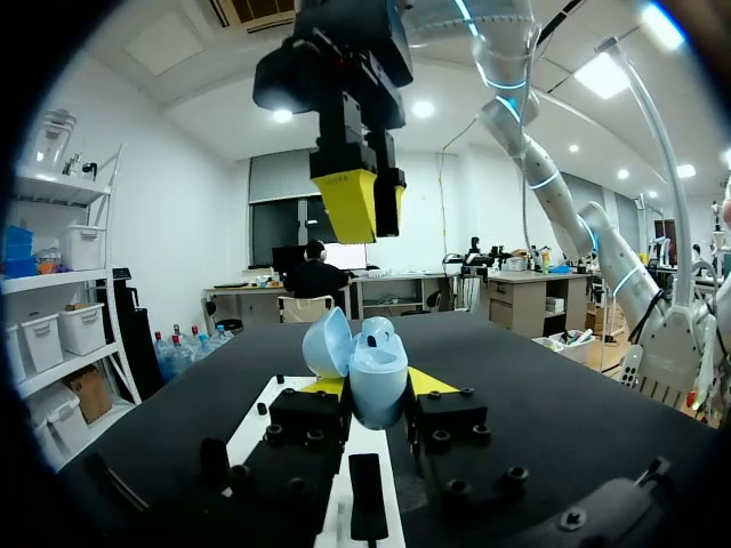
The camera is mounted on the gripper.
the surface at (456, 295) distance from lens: 8.3 feet.
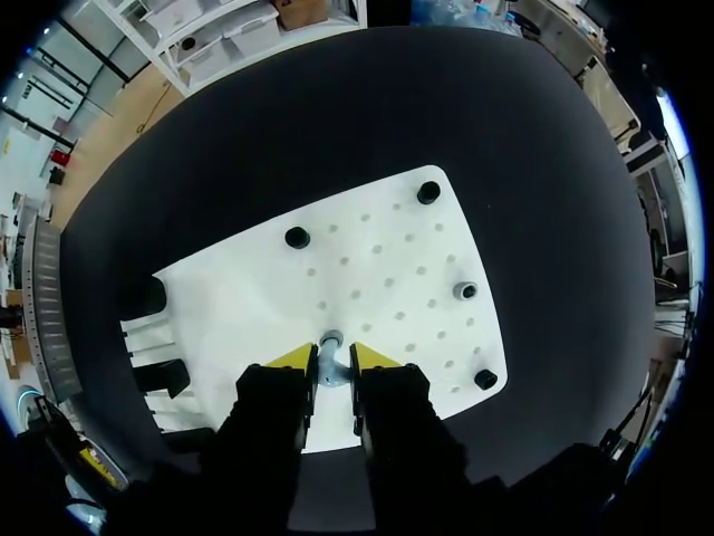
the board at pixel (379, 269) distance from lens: 0.4 feet.
